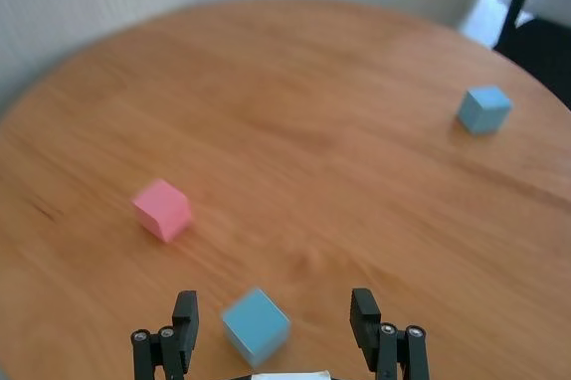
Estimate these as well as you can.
Range to the pink cube @ (162, 208) (centimetres)? Reply in plain English.
Answer:
The camera is 29.3 cm from the pink cube @ (162, 208).
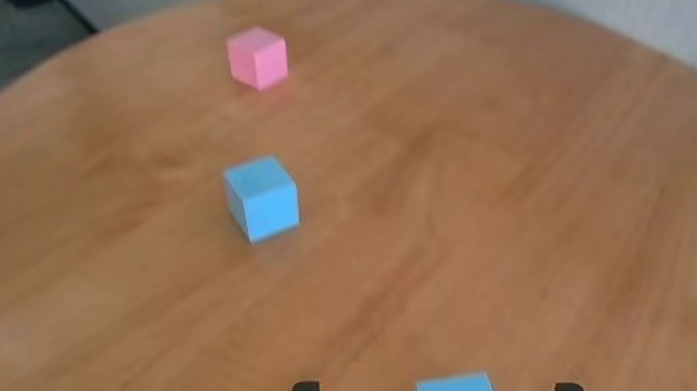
Range to the pink cube @ (257, 51) (centimetres)? Reply in plain English.
Answer:
The camera is 40.5 cm from the pink cube @ (257, 51).
